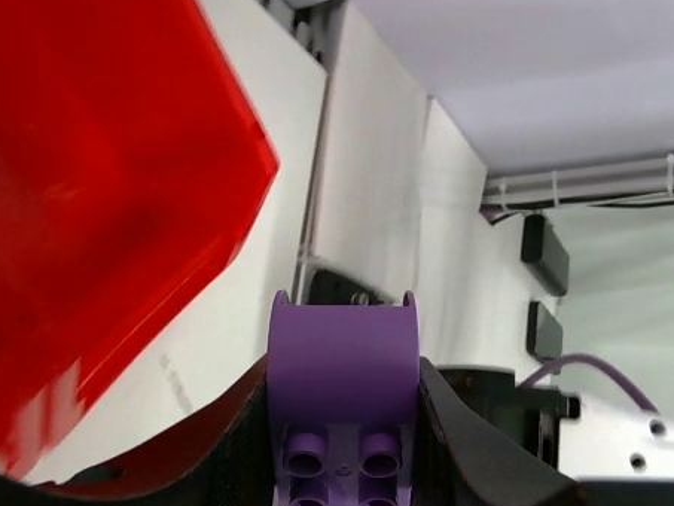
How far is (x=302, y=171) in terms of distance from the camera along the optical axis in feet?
1.224

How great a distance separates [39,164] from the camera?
23.0cm

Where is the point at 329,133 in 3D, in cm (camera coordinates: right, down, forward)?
(-0.4, -7.8, 39.1)

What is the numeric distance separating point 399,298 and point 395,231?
0.173 feet

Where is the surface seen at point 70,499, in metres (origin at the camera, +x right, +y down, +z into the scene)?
(-0.019, 0.018, 0.042)

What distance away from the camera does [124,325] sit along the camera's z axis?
0.689ft

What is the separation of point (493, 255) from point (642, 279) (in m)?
0.803

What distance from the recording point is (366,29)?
16.98 inches

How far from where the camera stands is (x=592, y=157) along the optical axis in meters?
0.575

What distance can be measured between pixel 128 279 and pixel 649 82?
421 millimetres

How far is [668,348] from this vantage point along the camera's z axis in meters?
1.968

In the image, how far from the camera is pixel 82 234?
0.791 ft

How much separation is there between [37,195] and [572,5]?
344 millimetres

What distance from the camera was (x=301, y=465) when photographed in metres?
0.126

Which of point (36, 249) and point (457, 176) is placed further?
point (457, 176)

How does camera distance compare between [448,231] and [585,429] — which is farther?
[448,231]

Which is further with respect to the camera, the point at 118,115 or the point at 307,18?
the point at 307,18
